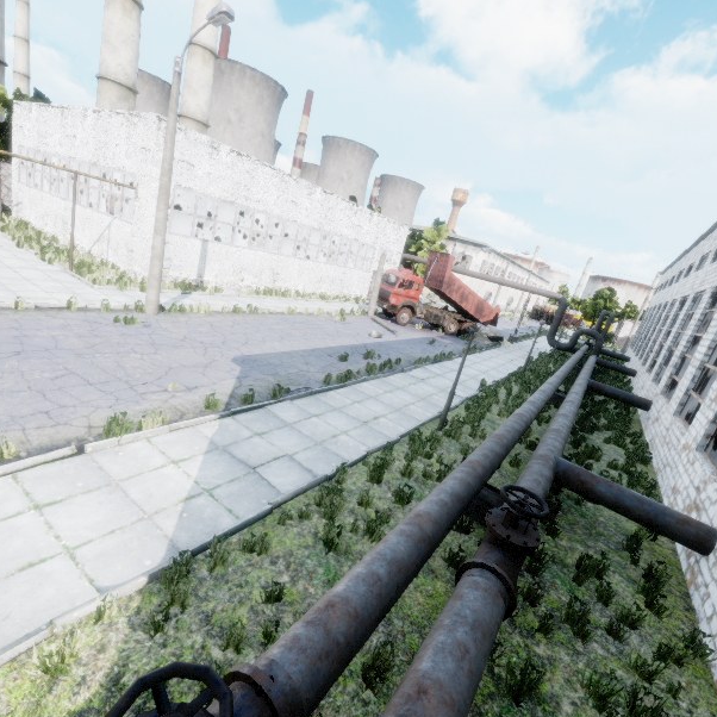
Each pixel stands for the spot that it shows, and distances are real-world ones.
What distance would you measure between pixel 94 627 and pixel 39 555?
1333 millimetres

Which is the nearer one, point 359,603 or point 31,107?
point 359,603

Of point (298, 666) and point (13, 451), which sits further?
point (13, 451)

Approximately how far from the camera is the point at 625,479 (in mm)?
11618

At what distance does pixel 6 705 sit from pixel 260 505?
11.5ft

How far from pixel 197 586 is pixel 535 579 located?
5441 mm

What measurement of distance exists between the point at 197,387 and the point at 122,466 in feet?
12.3

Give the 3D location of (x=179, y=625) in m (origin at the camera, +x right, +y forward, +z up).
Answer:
(-2.04, 4.40, -3.06)

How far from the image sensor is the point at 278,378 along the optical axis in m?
12.4

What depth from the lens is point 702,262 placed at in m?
22.9

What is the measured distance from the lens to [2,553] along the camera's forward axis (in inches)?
186

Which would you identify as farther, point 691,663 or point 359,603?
point 691,663

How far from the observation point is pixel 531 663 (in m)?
4.99

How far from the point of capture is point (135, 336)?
12669 mm

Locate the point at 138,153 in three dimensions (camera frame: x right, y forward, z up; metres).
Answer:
(-10.76, 19.00, 10.10)

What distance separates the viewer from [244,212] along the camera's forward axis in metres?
44.6

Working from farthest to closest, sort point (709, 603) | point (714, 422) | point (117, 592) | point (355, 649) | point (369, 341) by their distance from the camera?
point (369, 341)
point (714, 422)
point (709, 603)
point (117, 592)
point (355, 649)

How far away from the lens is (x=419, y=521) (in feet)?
17.0

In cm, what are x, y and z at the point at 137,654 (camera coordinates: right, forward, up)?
(-230, 403, -309)

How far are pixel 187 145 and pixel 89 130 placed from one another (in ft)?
22.2

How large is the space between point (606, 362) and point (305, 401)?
28644mm

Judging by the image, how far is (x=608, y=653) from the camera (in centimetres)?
544

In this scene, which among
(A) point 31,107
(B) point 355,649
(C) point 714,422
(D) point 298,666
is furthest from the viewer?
(A) point 31,107
